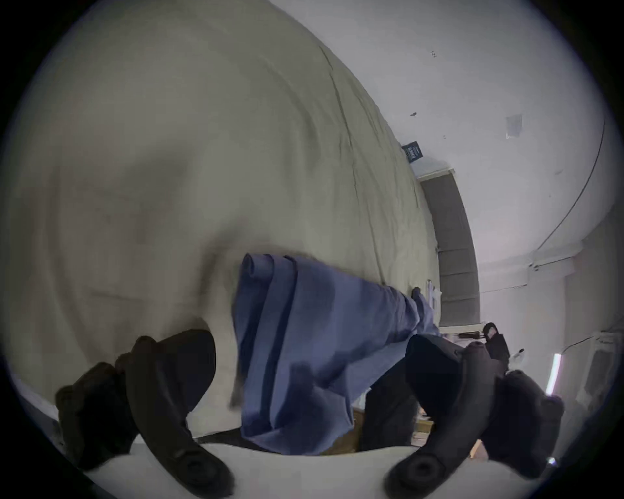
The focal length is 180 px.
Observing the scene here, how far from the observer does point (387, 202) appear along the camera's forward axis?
385 millimetres

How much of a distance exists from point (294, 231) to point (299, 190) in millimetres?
42

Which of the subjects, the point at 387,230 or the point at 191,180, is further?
the point at 387,230

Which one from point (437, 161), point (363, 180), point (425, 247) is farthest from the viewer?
point (437, 161)

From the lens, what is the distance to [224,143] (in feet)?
0.373

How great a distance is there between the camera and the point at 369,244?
26.8 centimetres

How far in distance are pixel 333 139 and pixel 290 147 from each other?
10.9 centimetres

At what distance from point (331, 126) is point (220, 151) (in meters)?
0.203

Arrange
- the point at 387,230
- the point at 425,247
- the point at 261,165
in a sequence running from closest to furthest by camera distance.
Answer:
the point at 261,165 < the point at 387,230 < the point at 425,247

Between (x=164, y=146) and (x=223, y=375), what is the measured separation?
151 millimetres

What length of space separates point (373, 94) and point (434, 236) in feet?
3.118

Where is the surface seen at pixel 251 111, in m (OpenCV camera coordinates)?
(-0.057, -0.130, 0.134)

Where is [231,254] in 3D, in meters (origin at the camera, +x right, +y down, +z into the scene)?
(-0.052, 0.003, 0.112)

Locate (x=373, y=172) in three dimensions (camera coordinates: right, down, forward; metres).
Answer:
(0.126, -0.163, 0.348)

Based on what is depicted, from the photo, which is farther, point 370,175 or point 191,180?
point 370,175

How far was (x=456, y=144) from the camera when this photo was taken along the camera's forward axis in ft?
3.000

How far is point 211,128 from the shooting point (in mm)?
105

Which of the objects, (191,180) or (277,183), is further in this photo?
(277,183)

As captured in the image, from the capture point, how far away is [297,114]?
0.610 ft

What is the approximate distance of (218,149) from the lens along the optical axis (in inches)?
4.34

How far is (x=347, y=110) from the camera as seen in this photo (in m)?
0.325

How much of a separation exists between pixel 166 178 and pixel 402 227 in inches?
19.84

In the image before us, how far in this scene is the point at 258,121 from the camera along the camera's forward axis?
140mm
